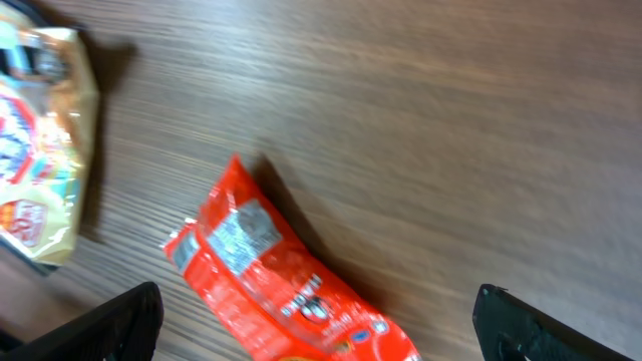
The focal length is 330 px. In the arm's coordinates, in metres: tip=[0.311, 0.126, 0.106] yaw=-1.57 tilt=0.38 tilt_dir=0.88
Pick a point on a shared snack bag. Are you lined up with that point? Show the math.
Shared snack bag: pixel (47, 88)
Where the gripper would land: (374, 202)
Gap right in the image ≈ -0.231 m
Gap up in the image ≈ 0.072 m
Image right, in the arm's axes = (cos(yaw), sin(yaw)) = (cos(-1.57), sin(-1.57)) = (0.001, -1.000)
Image up, in the arm's axes = (-sin(yaw), cos(yaw)) = (1.000, 0.001)
Move = gap right · image right + gap up · image up = -0.231 · (0.001, -1.000) + 0.072 · (1.000, 0.001) = (0.072, 0.231) m
Target = tip + move = (0.311, 0.126) + (0.072, 0.231) = (0.383, 0.357) m
Distance to move = √(0.072² + 0.231²) = 0.242 m
Lined up (within 0.02 m)? 0.242 ≥ 0.02, so no
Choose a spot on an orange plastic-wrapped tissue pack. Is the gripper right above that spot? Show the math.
Orange plastic-wrapped tissue pack: pixel (297, 317)
Where the gripper would land: (374, 202)
Gap right in the image ≈ -0.039 m
Gap up in the image ≈ -0.067 m
Image right, in the arm's axes = (cos(yaw), sin(yaw)) = (cos(-1.57), sin(-1.57)) = (0.001, -1.000)
Image up, in the arm's axes = (-sin(yaw), cos(yaw)) = (1.000, 0.001)
Move = gap right · image right + gap up · image up = -0.039 · (0.001, -1.000) + (-0.067) · (1.000, 0.001) = (-0.067, 0.039) m
Target = tip + move = (0.311, 0.126) + (-0.067, 0.039) = (0.244, 0.165) m
Distance to move = √((-0.067)² + 0.039²) = 0.078 m
Lined up (within 0.02 m)? 0.078 ≥ 0.02, so no
